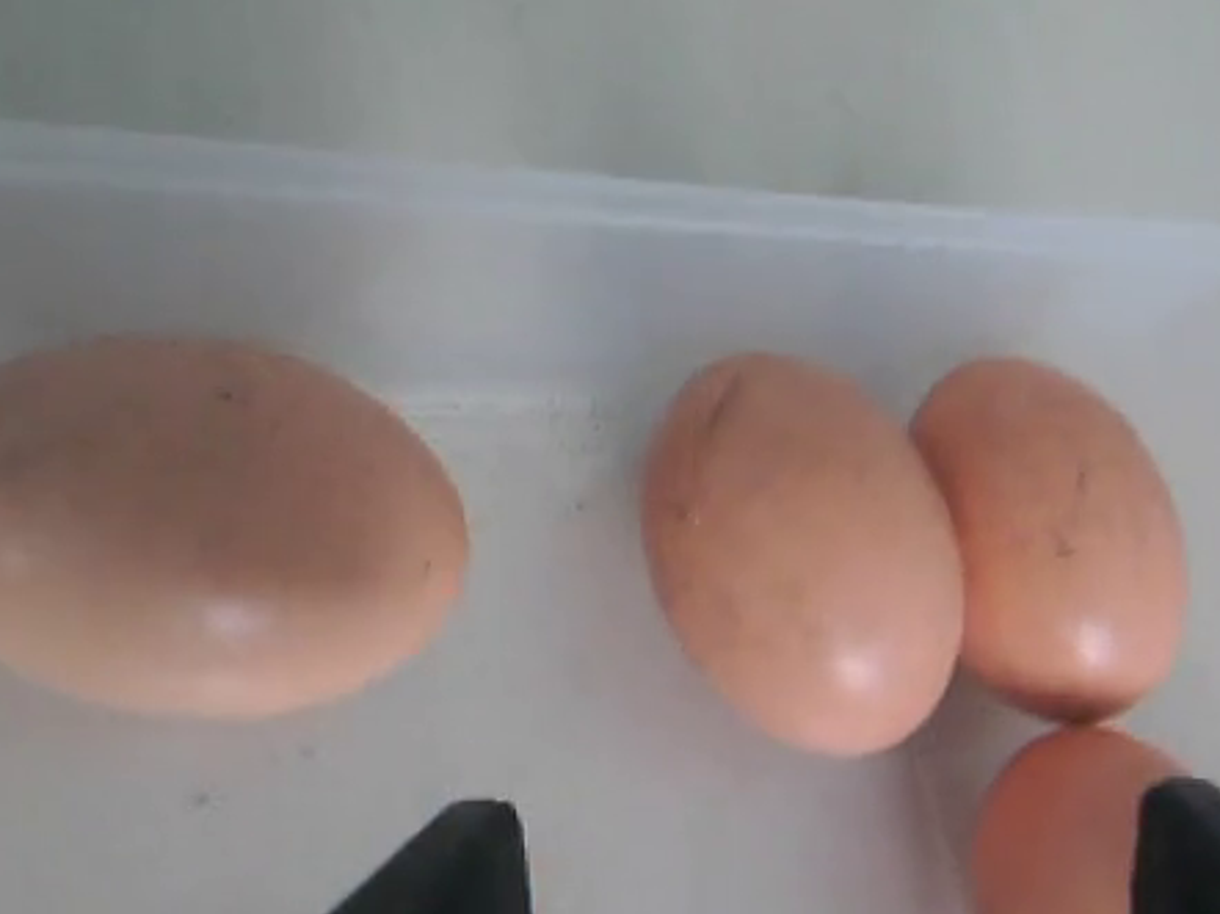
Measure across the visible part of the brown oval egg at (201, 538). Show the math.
Real size ≈ 4.0 cm
Edges: (201, 341), (201, 713)
Size in pixels = 713 − 341 = 372 px
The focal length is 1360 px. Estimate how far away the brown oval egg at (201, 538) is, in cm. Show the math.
Distance = focal length × real size ÷ size in pixels = 1360 × 4.0 ÷ 372 = 14.6 cm
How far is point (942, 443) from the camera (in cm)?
20.7
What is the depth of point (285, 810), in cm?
17.6
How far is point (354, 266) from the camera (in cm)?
20.0
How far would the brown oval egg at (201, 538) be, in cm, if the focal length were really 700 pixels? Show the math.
Distance = focal length × real size ÷ size in pixels = 700 × 4.0 ÷ 372 = 7.5 cm
